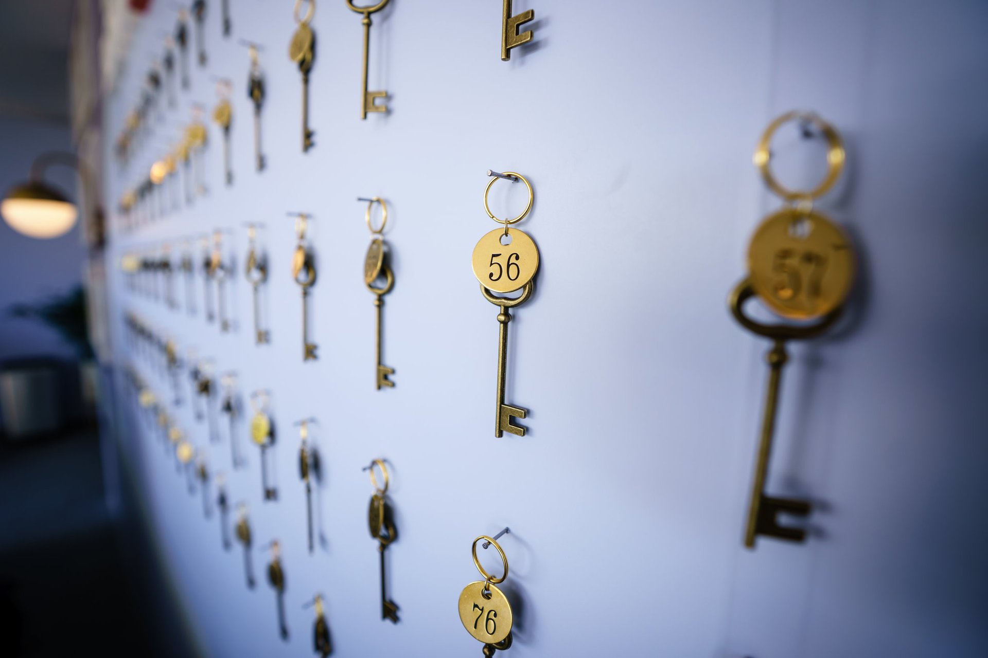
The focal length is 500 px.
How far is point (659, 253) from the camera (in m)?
0.178
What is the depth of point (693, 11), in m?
0.167
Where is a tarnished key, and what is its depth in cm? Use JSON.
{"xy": [760, 500], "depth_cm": 15.4}
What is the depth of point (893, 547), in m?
0.148
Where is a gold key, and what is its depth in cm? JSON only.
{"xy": [791, 292], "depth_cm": 14.5}
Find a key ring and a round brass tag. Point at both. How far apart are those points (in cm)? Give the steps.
Key ring: at (831, 157), depth ≈ 14.2 cm
Round brass tag: at (800, 263), depth ≈ 14.3 cm
Difference in the image plane ≈ 3.1 cm
Depth difference = 14.3 − 14.2 = 0.1 cm
Straight-line distance = √(difference in the image plane² + depth difference²) = √(3.1² + 0.1²) = 3.1 cm
